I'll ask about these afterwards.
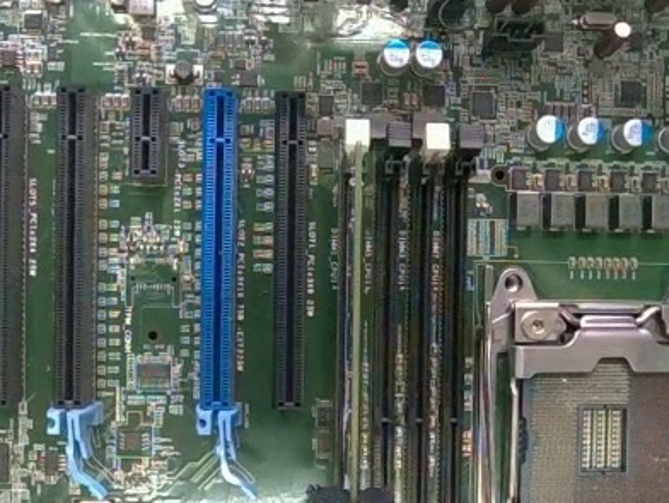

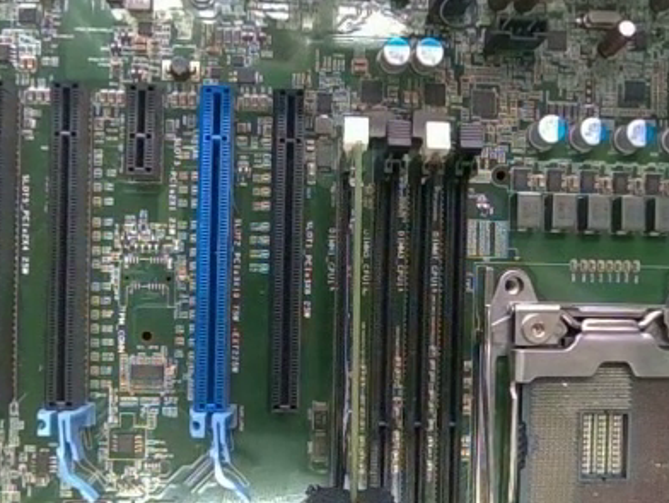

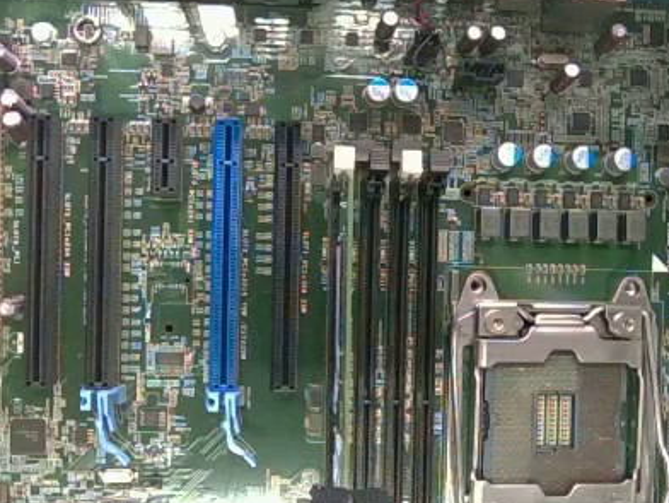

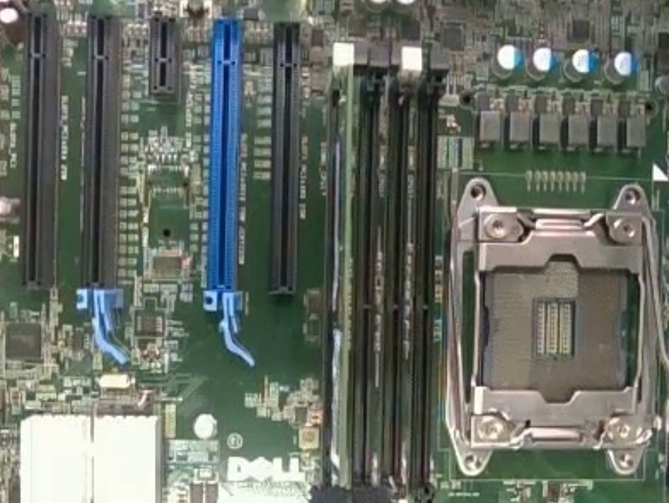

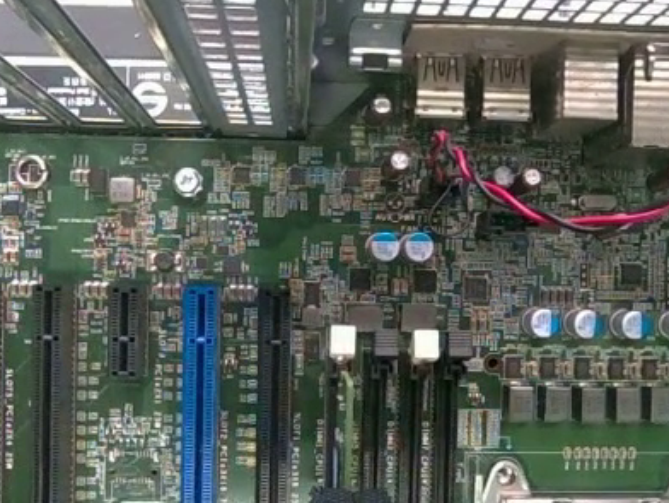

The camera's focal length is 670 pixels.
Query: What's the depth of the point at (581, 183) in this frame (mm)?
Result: 200 millimeters.
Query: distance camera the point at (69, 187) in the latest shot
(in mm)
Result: 191 millimeters.
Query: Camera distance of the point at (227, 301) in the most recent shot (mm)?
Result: 191 millimeters.
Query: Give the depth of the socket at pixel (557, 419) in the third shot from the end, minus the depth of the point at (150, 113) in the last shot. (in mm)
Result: 61 millimeters.
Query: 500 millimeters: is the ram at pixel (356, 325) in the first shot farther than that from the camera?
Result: No.
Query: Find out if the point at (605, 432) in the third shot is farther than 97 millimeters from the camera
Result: Yes.
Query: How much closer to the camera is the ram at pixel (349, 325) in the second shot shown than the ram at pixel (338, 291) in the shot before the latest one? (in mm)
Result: 38 millimeters.
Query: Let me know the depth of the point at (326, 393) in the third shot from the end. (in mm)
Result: 232 millimeters.
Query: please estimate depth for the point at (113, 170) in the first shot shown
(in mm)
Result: 198 millimeters.
